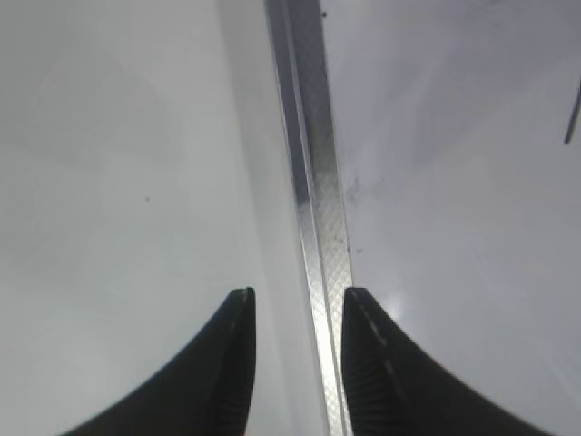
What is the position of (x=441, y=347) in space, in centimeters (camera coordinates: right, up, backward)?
(8.7, -8.3, -25.9)

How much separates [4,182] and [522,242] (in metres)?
0.263

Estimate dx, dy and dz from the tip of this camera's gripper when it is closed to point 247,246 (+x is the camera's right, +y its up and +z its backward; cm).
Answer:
(-2.6, 1.2, -11.6)

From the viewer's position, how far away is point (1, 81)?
0.663 ft

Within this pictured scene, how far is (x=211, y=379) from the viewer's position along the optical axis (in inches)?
2.94

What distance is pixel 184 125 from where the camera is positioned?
211 mm

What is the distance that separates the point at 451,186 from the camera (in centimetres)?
22.3

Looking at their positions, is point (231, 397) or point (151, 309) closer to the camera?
point (231, 397)

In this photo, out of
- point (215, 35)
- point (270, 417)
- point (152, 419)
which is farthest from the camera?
point (270, 417)

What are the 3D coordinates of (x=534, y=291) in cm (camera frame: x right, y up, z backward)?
(13.3, -4.8, -24.6)

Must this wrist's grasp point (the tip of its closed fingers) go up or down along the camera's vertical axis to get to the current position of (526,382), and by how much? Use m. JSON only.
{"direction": "down", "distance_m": 0.071}

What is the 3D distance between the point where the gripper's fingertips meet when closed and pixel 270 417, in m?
0.188

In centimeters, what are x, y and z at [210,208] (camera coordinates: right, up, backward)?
(-4.1, -0.3, -22.7)

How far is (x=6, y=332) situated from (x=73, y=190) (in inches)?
3.94

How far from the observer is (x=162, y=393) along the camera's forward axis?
2.76 inches

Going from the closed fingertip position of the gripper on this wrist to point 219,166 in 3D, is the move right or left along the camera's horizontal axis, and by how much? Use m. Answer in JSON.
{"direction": "left", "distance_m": 0.038}

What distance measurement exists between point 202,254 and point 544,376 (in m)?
0.212

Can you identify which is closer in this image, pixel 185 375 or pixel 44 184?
pixel 185 375

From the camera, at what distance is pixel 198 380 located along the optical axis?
0.074 m

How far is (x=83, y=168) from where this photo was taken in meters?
0.218

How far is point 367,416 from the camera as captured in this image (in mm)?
89

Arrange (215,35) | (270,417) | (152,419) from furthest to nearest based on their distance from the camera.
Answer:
(270,417), (215,35), (152,419)

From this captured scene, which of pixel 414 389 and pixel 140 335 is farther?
pixel 140 335

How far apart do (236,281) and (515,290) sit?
0.500 feet

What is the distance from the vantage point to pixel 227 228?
9.11 inches

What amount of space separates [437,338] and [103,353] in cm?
19.2

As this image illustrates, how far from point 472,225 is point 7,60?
0.233m
